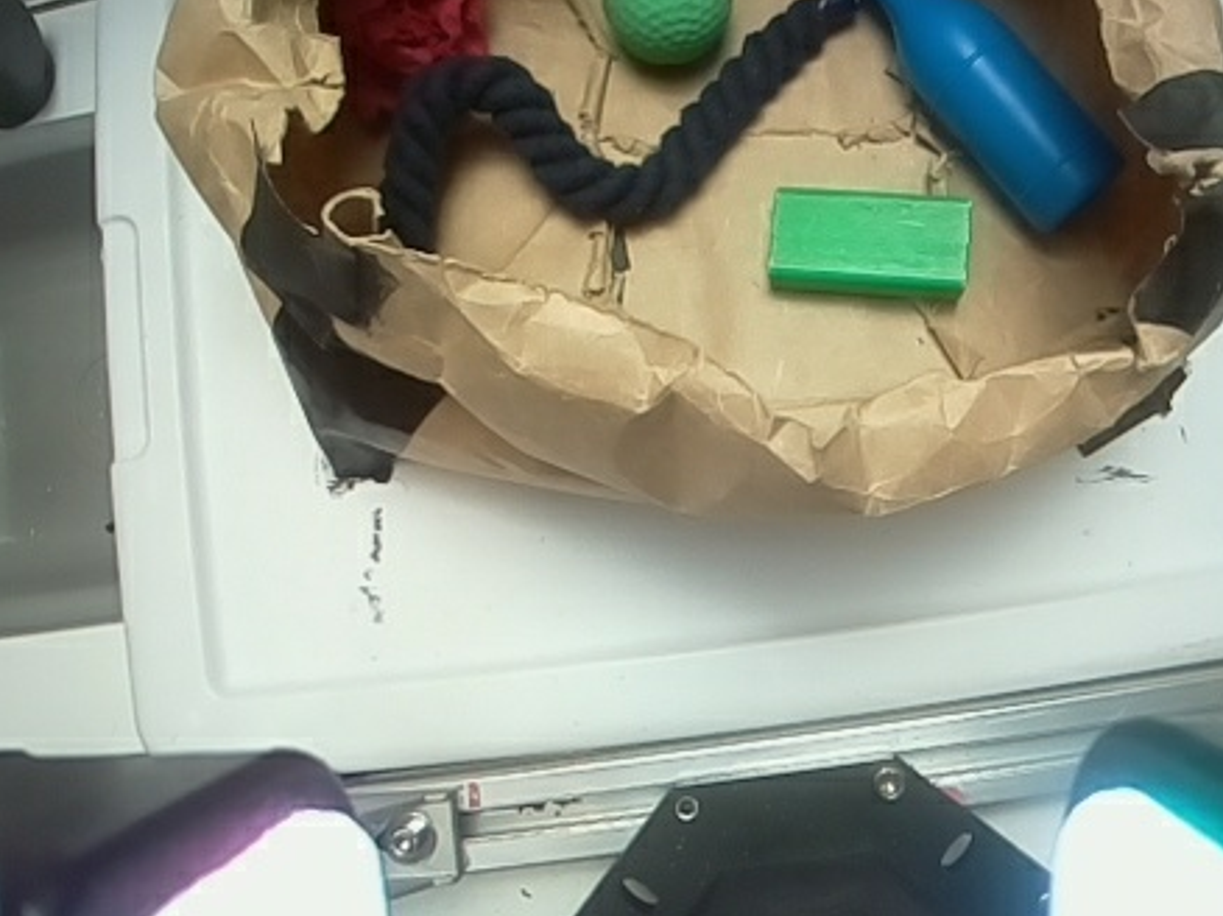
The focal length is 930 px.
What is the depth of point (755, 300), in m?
0.299
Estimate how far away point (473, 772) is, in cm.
29.0
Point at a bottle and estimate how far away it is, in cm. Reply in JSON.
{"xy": [989, 79], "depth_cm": 27.2}
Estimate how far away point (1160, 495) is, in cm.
29.1
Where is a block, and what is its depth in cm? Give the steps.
Pixel: (875, 244)
Edges: (768, 238), (968, 250)
Apparent span = sqrt((968 - 768)^2 + (250 - 238)^2) = 200 px
True span: about 6.1 cm
Depth = focal length * true span / apparent span = 930 * 6.1 / 200 = 28.4 cm
